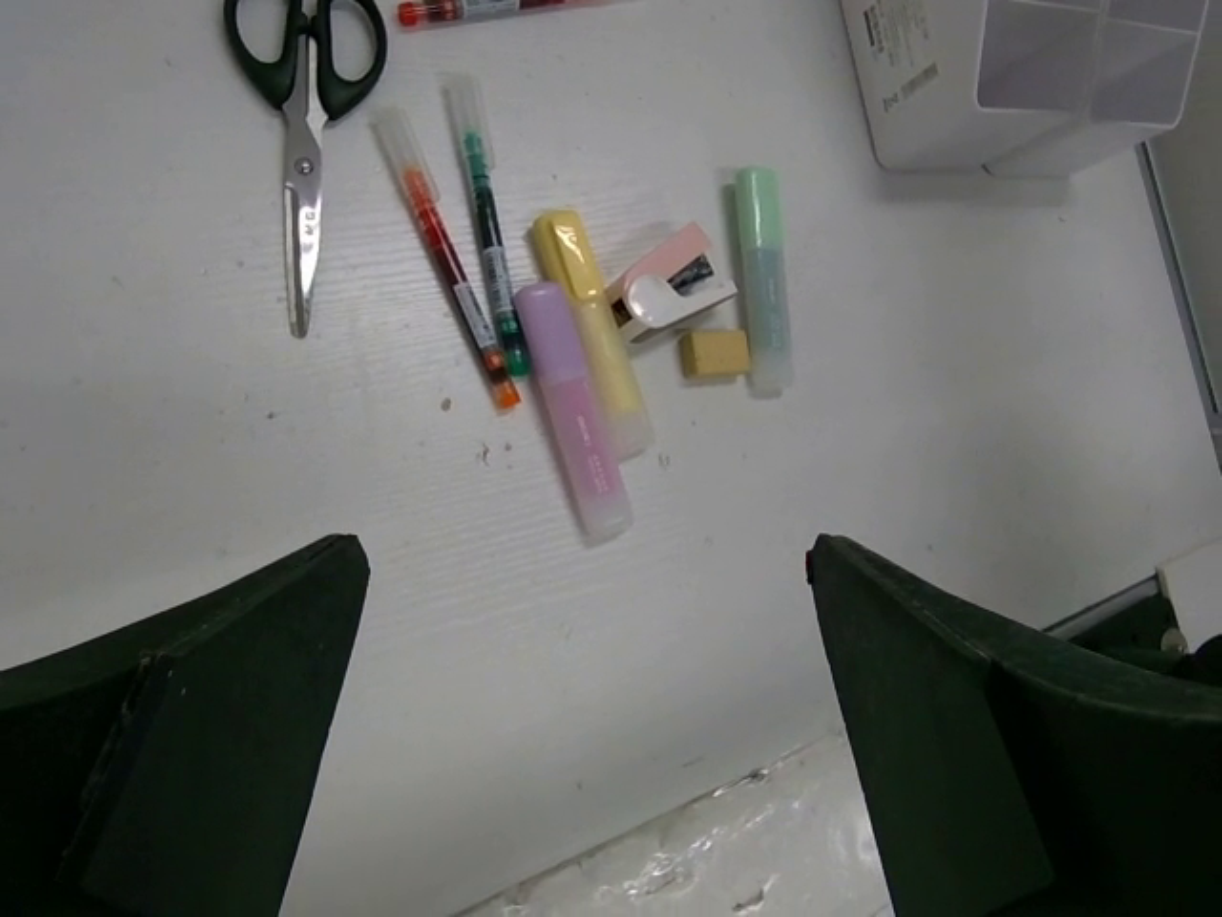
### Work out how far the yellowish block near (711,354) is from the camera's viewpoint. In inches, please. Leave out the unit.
14.6

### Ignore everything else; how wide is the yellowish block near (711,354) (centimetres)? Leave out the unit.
2.3

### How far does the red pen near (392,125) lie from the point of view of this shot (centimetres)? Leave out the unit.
32.8

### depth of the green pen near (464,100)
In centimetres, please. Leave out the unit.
34.5

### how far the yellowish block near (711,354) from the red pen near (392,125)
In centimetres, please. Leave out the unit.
18.0

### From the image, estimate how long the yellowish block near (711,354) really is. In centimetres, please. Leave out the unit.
3.6

